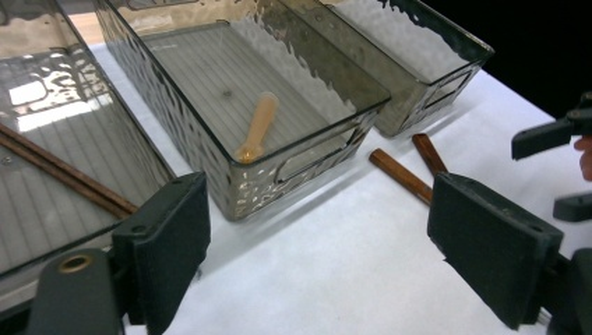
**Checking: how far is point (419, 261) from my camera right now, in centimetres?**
Approximately 25.1 centimetres

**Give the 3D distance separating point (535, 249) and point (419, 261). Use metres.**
Approximately 0.205 metres

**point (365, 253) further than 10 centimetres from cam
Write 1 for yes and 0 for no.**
1

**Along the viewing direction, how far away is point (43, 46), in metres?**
Approximately 0.293 metres

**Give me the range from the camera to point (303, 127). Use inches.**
Approximately 12.2 inches

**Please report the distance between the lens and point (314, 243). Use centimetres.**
Approximately 24.0 centimetres

